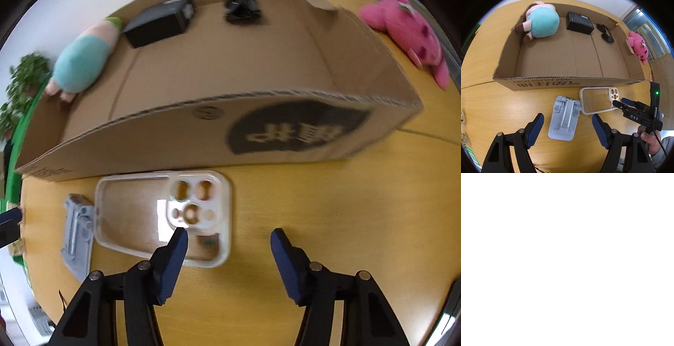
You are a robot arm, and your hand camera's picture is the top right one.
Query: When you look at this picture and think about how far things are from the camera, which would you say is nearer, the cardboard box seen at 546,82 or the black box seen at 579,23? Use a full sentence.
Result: Of the two, the cardboard box seen at 546,82 and the black box seen at 579,23, the one nearest the camera is the cardboard box.
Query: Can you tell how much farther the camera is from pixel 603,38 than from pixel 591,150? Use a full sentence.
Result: Along the viewing axis, pixel 603,38 lies beyond pixel 591,150 by 73 mm.
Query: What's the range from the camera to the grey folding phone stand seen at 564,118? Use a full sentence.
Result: Judging by eye, the grey folding phone stand seen at 564,118 is 180 mm from the camera.
